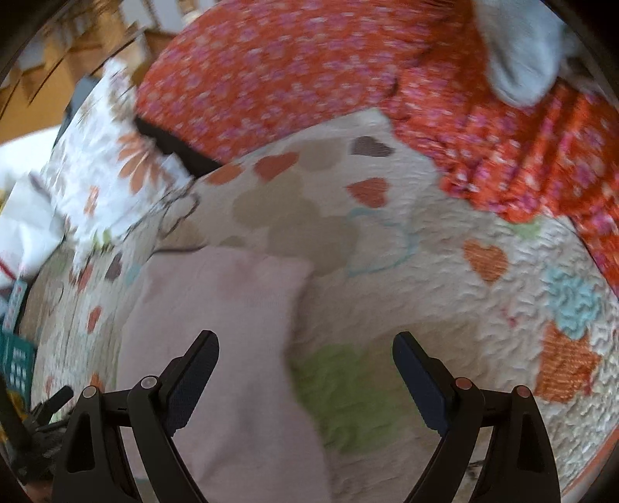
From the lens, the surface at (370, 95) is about 422 mm away.
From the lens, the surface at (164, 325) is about 206 mm away.
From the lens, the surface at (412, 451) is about 124 mm away.
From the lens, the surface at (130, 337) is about 203 mm away.
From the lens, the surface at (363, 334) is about 199 mm away.
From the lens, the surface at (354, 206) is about 292 mm away.
